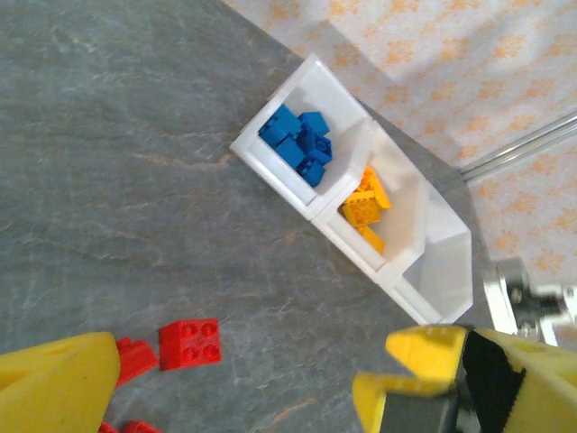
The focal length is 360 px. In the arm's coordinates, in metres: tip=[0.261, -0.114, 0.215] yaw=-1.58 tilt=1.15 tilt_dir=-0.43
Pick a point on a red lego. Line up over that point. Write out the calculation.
Red lego: at (189, 343)
Where the gripper would land: (84, 394)
Error right in the image: about 0.052 m
Error up in the image: about 0.032 m
Image right, in the arm's axes = (cos(yaw), sin(yaw)) = (cos(-1.58), sin(-1.58)) = (-0.009, -1.000)
Image up, in the arm's axes = (-sin(yaw), cos(yaw)) = (1.000, -0.009)
Move = error right * image right + error up * image up = 0.052 * (-0.009, -1.000) + 0.032 * (1.000, -0.009) = (0.032, -0.052) m
Goal = tip + move = (0.261, -0.114) + (0.032, -0.052) = (0.293, -0.166) m
Distance to move = sqrt(0.032^2 + (-0.052)^2) = 0.061 m
Lined up before the move (within 0.02 m)? 0.061 >= 0.02, so no
